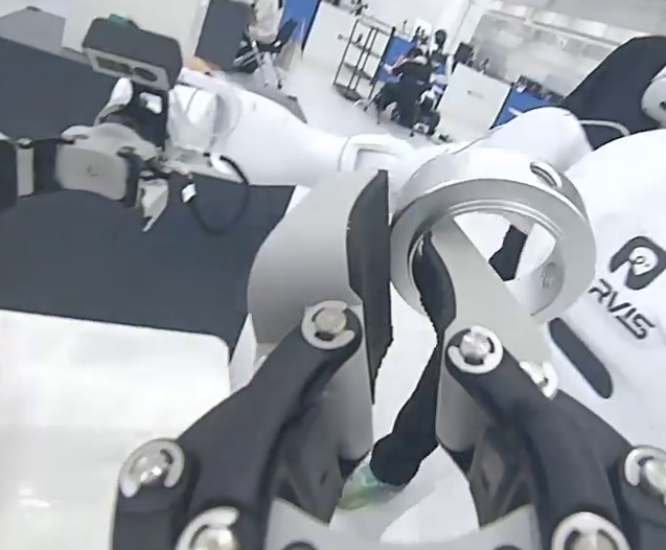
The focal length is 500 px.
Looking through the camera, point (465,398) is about 0.085m away.
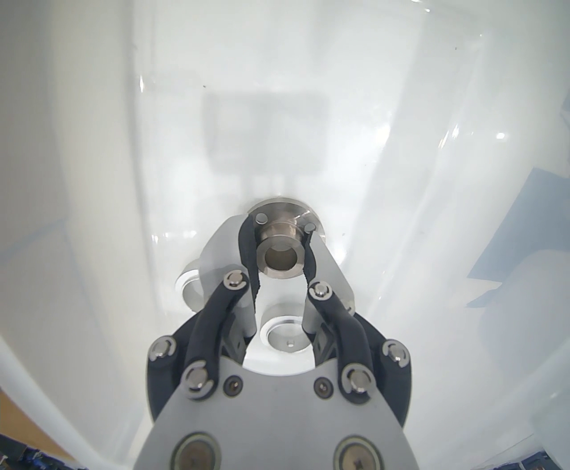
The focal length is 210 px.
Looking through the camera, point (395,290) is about 0.161m away.
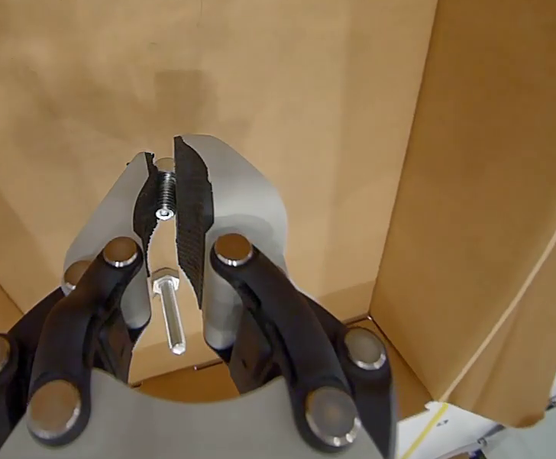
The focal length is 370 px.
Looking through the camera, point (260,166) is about 0.161m away.
